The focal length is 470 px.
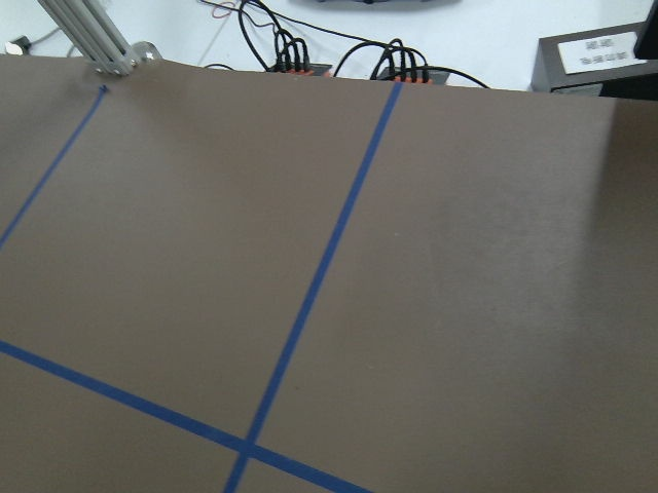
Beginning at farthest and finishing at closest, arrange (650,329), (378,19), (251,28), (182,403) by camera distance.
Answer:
(251,28)
(378,19)
(182,403)
(650,329)

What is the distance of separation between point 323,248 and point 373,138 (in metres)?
0.135

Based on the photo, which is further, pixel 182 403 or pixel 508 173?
pixel 508 173

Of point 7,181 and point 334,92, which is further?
point 7,181

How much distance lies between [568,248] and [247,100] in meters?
0.384

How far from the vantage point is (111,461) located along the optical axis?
15.74 inches

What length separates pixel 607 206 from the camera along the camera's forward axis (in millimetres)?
410

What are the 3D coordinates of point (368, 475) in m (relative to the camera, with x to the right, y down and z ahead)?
(0.029, 0.172, 0.354)

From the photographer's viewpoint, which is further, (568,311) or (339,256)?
(339,256)

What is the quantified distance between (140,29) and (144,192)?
1.586 ft

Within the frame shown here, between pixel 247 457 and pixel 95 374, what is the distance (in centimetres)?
17.2

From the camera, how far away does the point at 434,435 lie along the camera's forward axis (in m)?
0.357

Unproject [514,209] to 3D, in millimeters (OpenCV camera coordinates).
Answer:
(167, -32, 427)

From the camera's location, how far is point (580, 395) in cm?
34.8

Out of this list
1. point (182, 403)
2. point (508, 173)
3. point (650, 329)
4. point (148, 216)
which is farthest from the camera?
point (148, 216)

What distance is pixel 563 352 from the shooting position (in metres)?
0.364

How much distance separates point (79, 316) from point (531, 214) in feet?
1.455

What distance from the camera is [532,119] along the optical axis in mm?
466

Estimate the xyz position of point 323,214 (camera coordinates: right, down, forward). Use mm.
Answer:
(-6, -30, 469)

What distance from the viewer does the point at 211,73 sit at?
60.0cm

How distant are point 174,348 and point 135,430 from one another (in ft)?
0.245

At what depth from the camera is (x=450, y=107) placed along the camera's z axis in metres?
0.494

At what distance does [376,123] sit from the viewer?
19.90 inches
